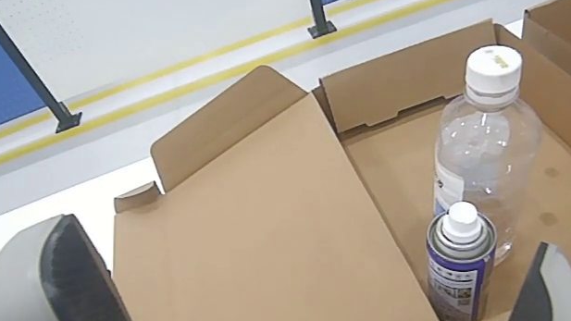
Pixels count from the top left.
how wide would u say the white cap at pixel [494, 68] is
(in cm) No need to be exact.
Best guess: 3 centimetres.
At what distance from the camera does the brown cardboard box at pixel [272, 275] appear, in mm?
Looks like 370 millimetres.
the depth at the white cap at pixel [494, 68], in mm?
245 millimetres or so.
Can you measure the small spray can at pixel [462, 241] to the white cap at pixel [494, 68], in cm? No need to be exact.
Straight line: 10 centimetres.
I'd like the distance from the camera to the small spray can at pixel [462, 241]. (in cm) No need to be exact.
It's 27 centimetres away.
